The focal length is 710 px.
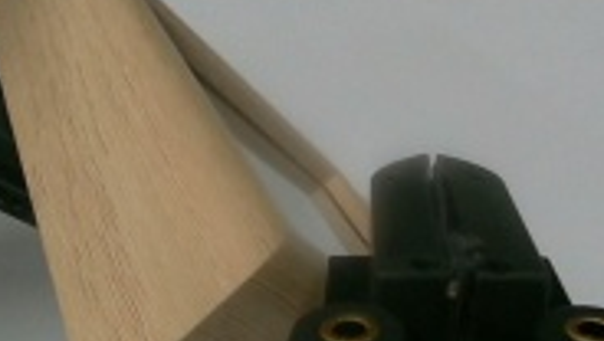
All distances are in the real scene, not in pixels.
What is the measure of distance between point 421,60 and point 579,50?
2.57 inches

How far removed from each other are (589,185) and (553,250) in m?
0.03

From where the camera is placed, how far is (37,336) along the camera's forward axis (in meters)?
0.24

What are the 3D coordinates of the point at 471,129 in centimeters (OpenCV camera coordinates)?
(6.4, -1.5, 26.6)

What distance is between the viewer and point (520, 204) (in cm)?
23.4

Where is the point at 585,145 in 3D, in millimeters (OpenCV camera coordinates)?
(102, -9, 248)

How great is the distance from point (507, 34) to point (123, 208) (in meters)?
0.24

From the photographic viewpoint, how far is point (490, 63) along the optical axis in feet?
0.96

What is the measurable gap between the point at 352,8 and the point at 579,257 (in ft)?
0.59

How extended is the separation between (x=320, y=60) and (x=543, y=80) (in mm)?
98

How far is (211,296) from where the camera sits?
0.278ft

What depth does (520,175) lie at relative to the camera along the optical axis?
0.801 feet

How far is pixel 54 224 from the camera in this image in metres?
0.11

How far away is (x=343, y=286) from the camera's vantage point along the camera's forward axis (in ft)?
0.29

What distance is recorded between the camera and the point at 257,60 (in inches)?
12.94

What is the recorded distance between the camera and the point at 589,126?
0.835ft

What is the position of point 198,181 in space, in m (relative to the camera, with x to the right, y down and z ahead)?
(-0.013, 0.002, 0.096)
